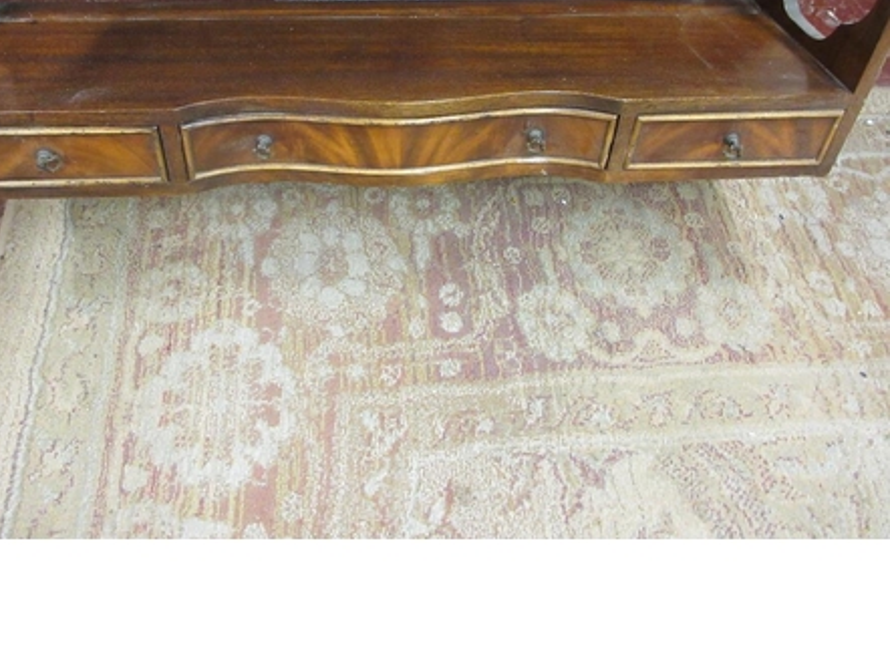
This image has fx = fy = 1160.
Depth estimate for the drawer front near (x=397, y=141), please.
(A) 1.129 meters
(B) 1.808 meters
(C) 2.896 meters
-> A
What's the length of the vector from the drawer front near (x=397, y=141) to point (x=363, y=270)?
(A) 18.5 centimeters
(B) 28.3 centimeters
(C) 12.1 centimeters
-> A
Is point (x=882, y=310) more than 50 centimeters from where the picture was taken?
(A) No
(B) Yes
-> B
